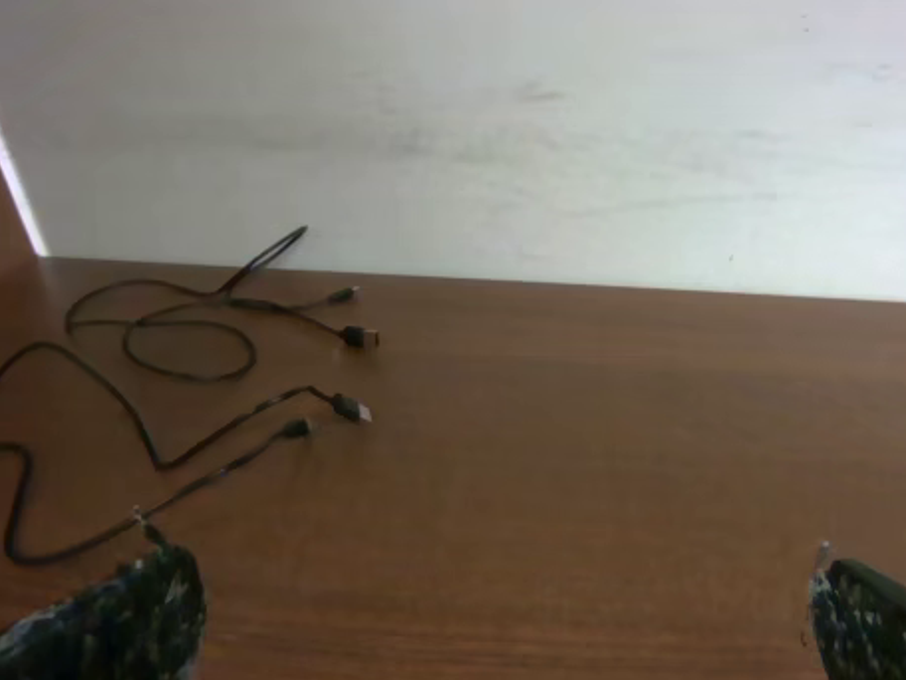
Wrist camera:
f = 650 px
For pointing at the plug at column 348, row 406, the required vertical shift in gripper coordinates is down.
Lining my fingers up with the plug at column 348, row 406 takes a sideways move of 11.1 centimeters left.
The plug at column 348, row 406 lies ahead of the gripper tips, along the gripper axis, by 28.4 centimeters.
